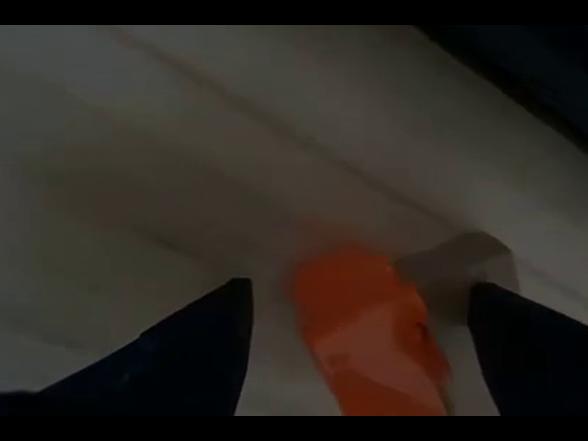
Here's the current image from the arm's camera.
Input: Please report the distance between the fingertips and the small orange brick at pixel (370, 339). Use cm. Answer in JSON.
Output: {"answer_cm": 2.0}
